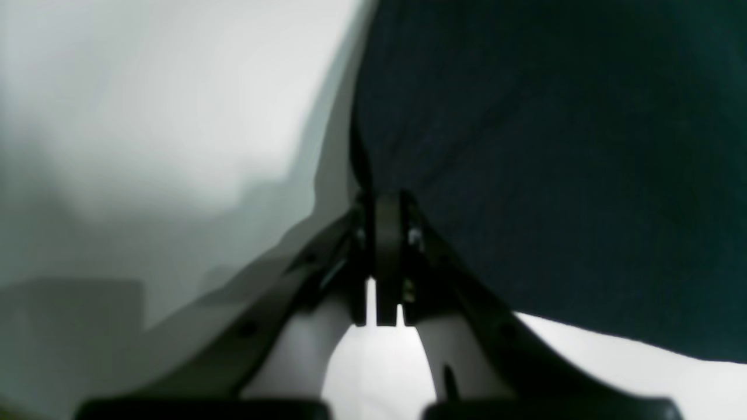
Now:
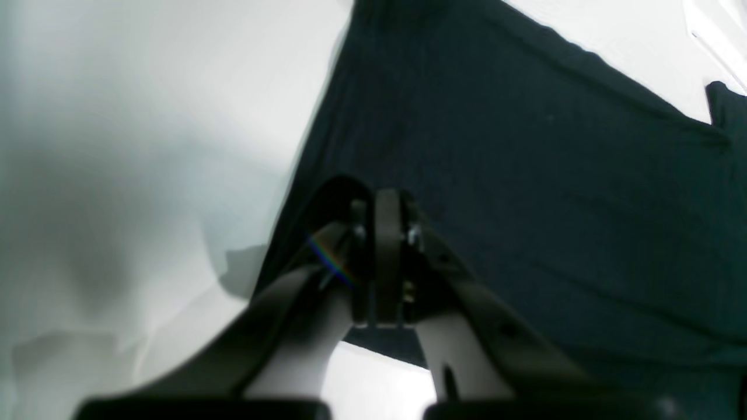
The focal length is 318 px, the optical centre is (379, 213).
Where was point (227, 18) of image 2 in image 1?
out of view
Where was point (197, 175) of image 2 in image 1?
out of view
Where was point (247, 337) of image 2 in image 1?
on the gripper
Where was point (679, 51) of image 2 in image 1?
out of view
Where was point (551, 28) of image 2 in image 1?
out of view
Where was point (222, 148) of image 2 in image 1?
out of view
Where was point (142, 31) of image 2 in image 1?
out of view
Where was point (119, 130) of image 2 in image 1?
out of view
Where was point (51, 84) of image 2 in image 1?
out of view
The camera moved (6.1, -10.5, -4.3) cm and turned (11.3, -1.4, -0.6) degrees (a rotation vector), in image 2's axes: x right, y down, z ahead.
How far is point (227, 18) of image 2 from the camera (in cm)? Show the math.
In image 1: out of view, so can't triangulate
Depth ~ 23.0 cm
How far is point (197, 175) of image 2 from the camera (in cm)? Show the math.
In image 1: out of view, so can't triangulate
Depth ~ 19.5 cm
